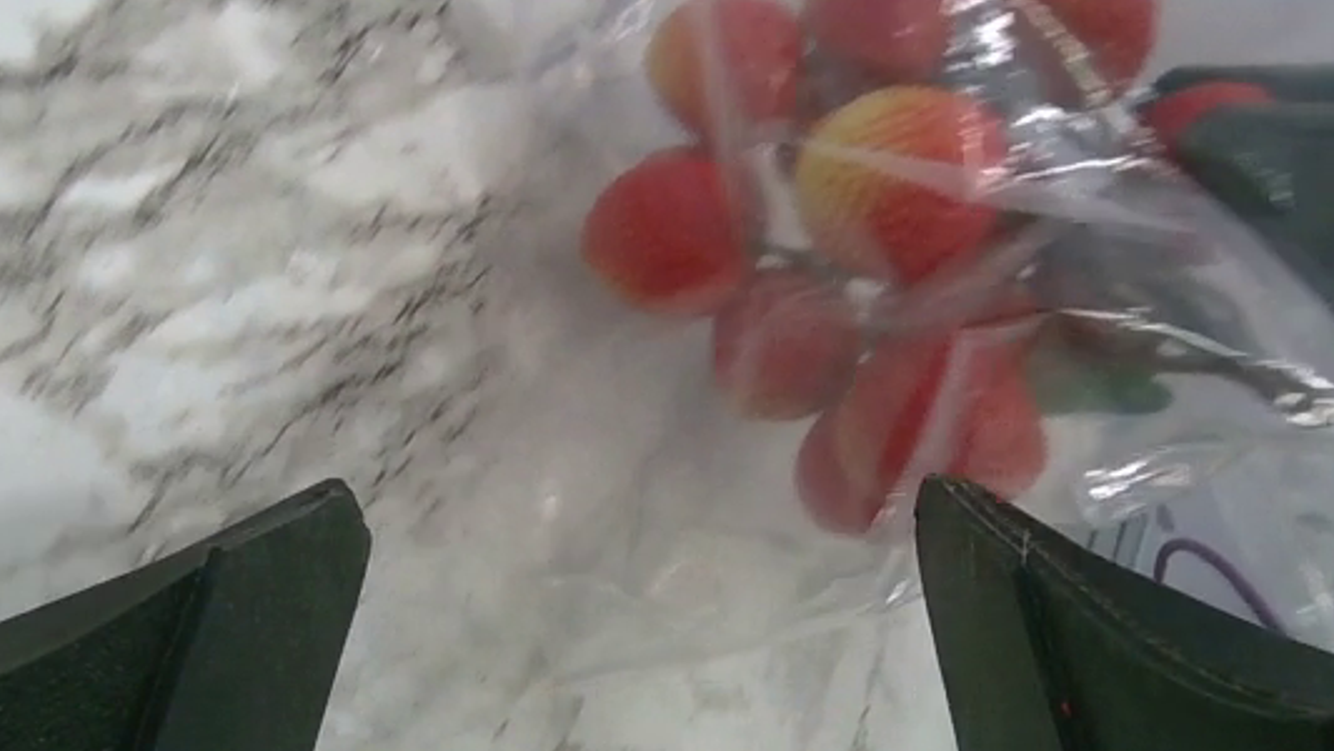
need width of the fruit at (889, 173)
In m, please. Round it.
0.03m
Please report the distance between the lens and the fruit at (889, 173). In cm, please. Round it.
18cm
